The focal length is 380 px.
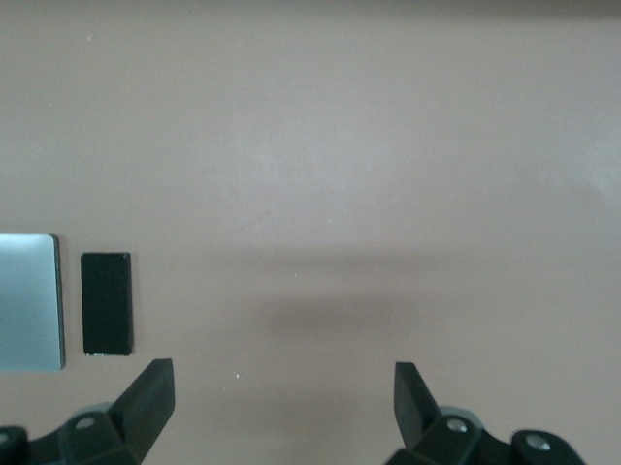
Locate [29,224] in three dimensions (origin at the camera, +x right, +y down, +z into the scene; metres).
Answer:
(-0.431, -0.015, 0.565)

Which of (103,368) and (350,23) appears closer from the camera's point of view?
(350,23)

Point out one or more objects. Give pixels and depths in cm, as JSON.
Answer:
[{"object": "phone", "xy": [106, 302], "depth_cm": 56.6}]

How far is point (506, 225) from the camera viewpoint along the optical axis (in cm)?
56.3

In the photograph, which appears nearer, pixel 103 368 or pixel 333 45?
pixel 333 45

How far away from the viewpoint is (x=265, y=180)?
559 millimetres

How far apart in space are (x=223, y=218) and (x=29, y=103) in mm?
333

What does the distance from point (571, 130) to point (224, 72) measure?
0.520 metres

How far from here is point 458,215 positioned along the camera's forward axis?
1.844 feet

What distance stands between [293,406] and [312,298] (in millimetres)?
175

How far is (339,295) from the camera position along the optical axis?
0.572 metres

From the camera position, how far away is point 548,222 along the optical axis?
563 mm

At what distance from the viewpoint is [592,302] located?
572mm

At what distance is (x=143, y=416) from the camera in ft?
0.402

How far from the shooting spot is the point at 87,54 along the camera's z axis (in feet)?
1.786

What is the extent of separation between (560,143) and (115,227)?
67.8cm

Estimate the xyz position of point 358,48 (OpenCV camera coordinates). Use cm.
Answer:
(6.6, -27.0, 54.3)
